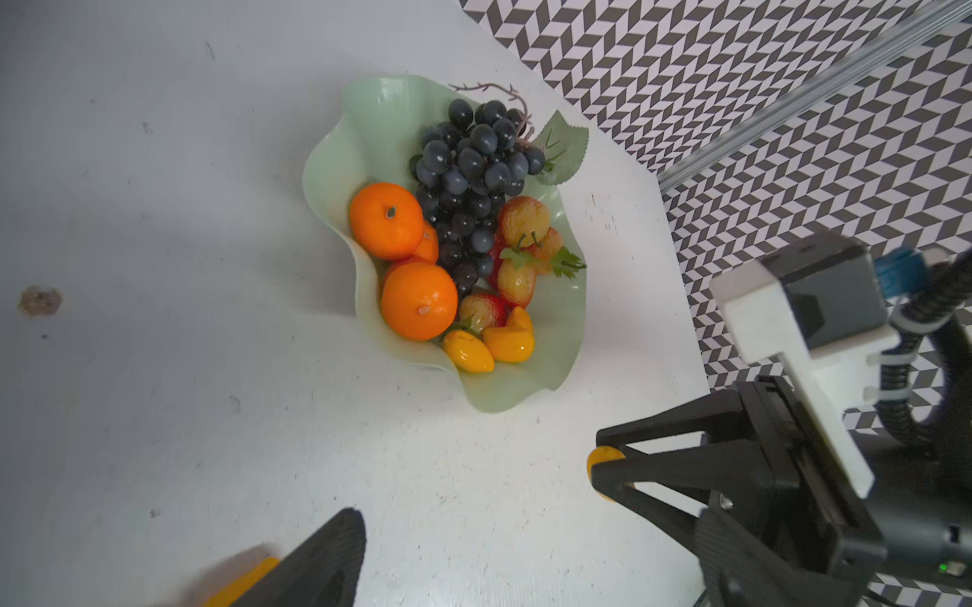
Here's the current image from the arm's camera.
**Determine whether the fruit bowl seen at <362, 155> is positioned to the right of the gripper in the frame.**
no

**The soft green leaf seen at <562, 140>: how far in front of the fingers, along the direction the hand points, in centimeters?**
Still 24.1 centimeters.

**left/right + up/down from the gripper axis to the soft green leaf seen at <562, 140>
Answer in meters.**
You'd move 0.041 meters right and 0.087 meters up.

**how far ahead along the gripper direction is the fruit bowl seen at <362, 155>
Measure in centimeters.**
Estimated 16.7 centimeters.

